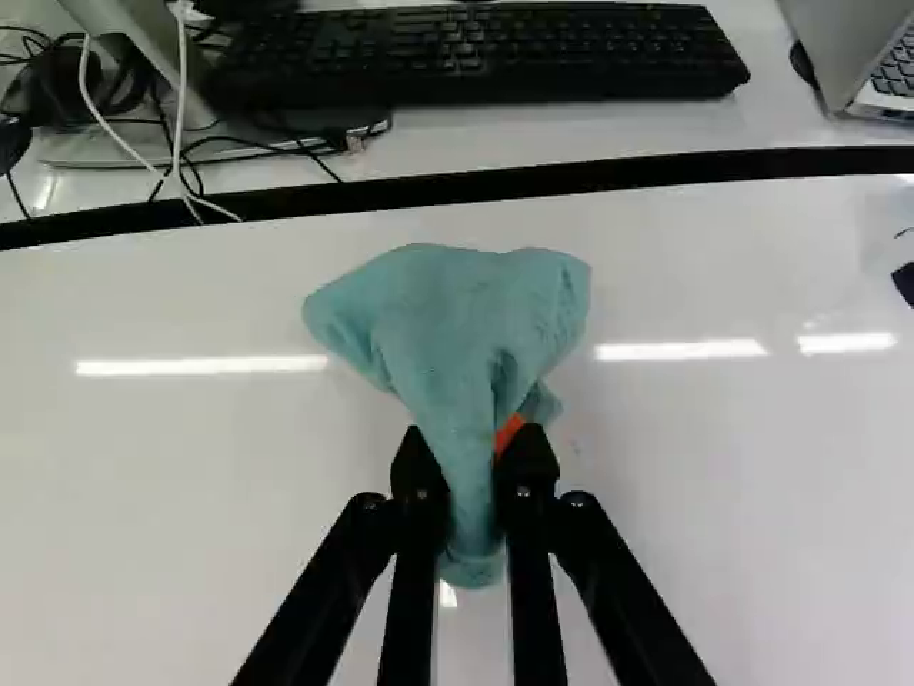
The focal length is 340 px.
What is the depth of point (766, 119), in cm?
27.3
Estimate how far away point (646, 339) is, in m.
0.223
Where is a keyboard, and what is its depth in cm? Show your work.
Location: (471, 55)
Edge pixels: (216, 63), (732, 46)
Size in the image = √((732 − 216)² + (63 − 46)²) = 516 px
Actual size ≈ 43.1 cm
Distance from the camera = focal length × actual size ÷ size in the image = 340 × 43.1 ÷ 516 = 28.4 cm
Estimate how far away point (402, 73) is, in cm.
26.7
